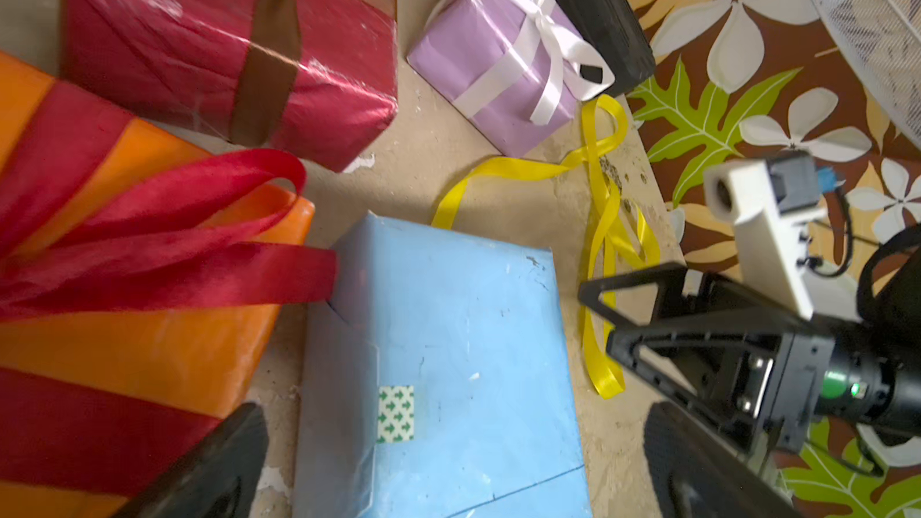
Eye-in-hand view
**If an object sitting exactly at the photo's centre swapped places with the red ribbon near (x=164, y=270), which way would the red ribbon near (x=164, y=270) move, left or right?**
right

**Suppose a light puff of air blows the yellow ribbon near (x=524, y=170) slightly toward the camera's right. Do the yellow ribbon near (x=524, y=170) and the red ribbon near (x=164, y=270) end up further apart or closer together?**
further apart

**Would the test x < width / 2 evaluate to true for the orange box near (x=179, y=359)?**
yes

